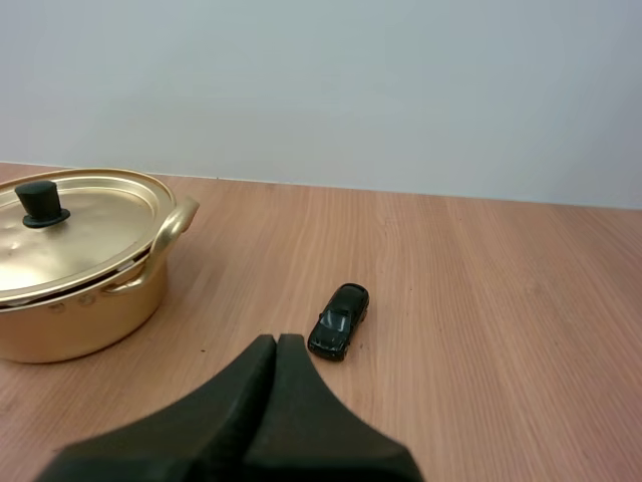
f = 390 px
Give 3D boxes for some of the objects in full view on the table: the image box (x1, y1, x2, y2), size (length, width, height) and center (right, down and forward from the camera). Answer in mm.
black toy car: [308, 283, 369, 360], [63, 27, 21], [15, 61, 284] mm

